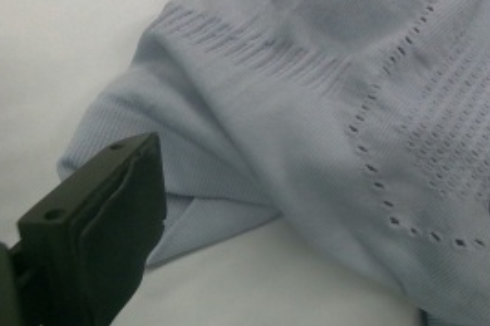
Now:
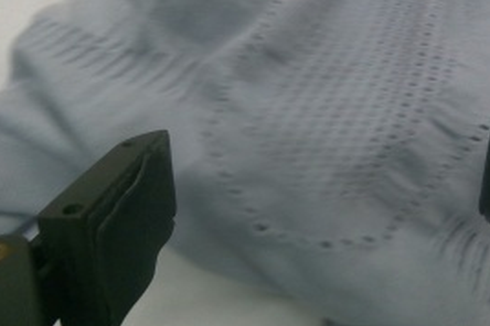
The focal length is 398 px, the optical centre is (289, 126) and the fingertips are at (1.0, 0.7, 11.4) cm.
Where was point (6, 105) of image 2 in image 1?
[142, 85]
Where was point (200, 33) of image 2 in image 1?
[343, 32]
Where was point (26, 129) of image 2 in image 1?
[163, 110]
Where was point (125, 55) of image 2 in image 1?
[264, 48]
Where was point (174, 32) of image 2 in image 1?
[317, 29]
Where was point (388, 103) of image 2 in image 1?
out of view
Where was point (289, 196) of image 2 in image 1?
[429, 194]
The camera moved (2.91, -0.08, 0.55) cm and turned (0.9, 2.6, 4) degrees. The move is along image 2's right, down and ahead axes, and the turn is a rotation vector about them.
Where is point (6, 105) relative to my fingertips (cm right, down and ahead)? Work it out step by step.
Same point in image 1: (142, 85)
Lens distortion: small
Without the rotation = (142, 85) rotated by (-0.9, -2.6, -4) degrees = (119, 102)
Parallax in x = 119 - 6 = 113 px
Pixels from centre = 119 - 289 = -170 px
Depth = (focal length · move right - pixels from centre · move ahead) / parallax = (398 · 2.91 - (-170) · 0.55) / 113 = (1158.18 - (-93.5)) / 113 = 1251.68 / 113 = 11.1 cm
Right of the camera = (x - centre x) · depth / focal length = (6 - 289) · 11.1 / 398 = -7.9 cm
Down from the camera = (y - centre y) · depth / focal length = (105 - 126) · 11.1 / 398 = -0.6 cm
Offset = (right, down, depth) - fingertips = (-7.9, -0.6, 11.1) - (1.0, 0.7, 11.4) = (-8.9, -1.3, -0.3) cm
Between the fingers? no
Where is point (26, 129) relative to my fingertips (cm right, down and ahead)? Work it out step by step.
Same point in image 1: (163, 110)
Lens distortion: small
Without the rotation = (163, 110) rotated by (-0.9, -2.6, -4) degrees = (142, 126)
Parallax in x = 142 - 26 = 116 px
Pixels from centre = 142 - 289 = -147 px
Depth = (focal length · move right - pixels from centre · move ahead) / parallax = (398 · 2.91 - (-147) · 0.55) / 116 = (1158.18 - (-80.85)) / 116 = 1239.03 / 116 = 10.7 cm
Right of the camera = (x - centre x) · depth / focal length = (26 - 289) · 10.7 / 398 = -7.1 cm
Down from the camera = (y - centre y) · depth / focal length = (129 - 126) · 10.7 / 398 = 0.1 cm
Offset = (right, down, depth) - fingertips = (-7.1, 0.1, 10.7) - (1.0, 0.7, 11.4) = (-8.1, -0.6, -0.7) cm
Between the fingers? no
